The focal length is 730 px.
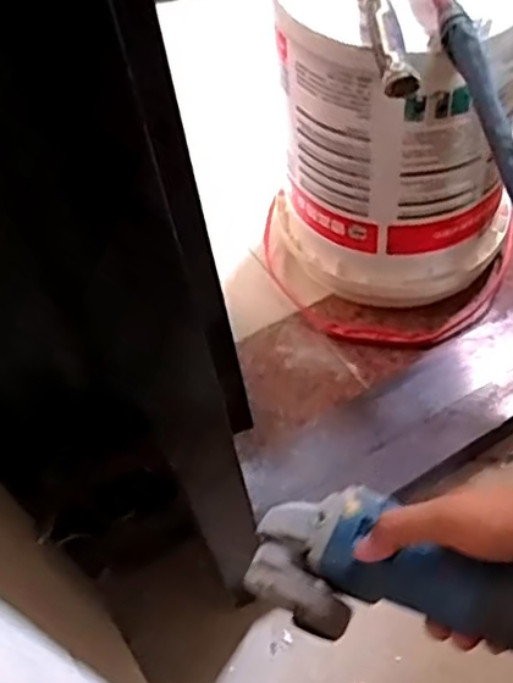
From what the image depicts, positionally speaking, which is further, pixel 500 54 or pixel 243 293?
pixel 243 293

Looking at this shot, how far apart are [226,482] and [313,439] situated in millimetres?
251

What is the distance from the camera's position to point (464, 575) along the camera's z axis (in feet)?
1.331

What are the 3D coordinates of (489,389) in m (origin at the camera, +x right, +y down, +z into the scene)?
(0.277, 0.057, 0.849)

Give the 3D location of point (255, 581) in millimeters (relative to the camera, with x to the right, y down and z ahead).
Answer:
(-2, 151, 446)

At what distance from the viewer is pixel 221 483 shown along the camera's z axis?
626 millimetres

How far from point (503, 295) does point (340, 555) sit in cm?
66.6

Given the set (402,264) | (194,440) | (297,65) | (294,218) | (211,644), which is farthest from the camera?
(294,218)

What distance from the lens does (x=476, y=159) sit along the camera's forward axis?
2.796 feet

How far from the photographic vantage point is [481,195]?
2.925ft

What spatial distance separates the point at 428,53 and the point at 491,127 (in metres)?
0.096

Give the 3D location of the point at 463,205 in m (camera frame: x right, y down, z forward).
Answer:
(0.247, -0.159, 0.888)

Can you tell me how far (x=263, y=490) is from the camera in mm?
810

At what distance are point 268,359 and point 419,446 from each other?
0.251m

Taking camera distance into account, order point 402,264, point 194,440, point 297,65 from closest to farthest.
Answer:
point 194,440, point 297,65, point 402,264

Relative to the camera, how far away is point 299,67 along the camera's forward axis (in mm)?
828

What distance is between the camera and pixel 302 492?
0.784 m

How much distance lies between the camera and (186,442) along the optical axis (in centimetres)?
62.6

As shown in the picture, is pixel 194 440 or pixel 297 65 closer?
pixel 194 440

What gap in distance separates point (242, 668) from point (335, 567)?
1.083 ft

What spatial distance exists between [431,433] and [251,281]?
38.4cm

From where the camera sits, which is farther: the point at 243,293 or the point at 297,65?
the point at 243,293

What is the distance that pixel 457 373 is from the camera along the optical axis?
2.964ft
